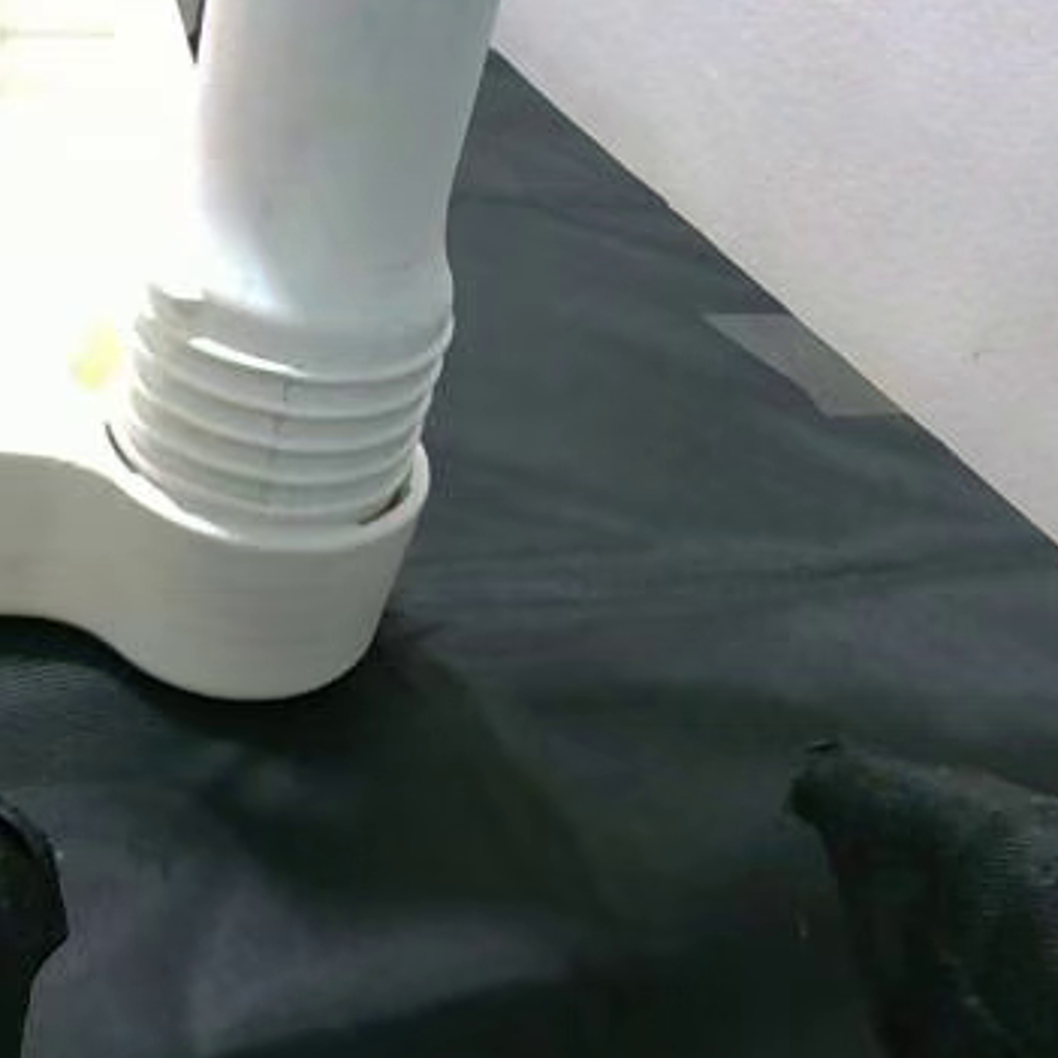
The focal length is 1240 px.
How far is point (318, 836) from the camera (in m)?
0.184
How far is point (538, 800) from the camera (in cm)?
19.9
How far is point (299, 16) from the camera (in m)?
0.150
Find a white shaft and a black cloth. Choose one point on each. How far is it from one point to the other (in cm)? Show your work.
White shaft: pixel (290, 330), depth: about 17.4 cm
Black cloth: pixel (447, 1008), depth: about 17.3 cm
Offset in the image plane: about 9.8 cm
Depth offset = 17.4 - 17.3 = 0.1 cm
Distance = sqrt(offset in the image plane^2 + depth offset^2) = sqrt(9.8^2 + 0.1^2) = 9.8 cm
